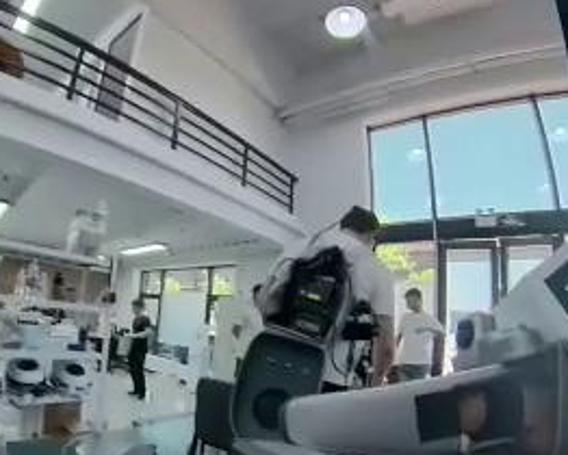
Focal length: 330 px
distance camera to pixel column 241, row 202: 4.11 m
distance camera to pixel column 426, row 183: 4.77 m
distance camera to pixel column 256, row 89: 5.15 m
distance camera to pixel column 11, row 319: 1.81 m
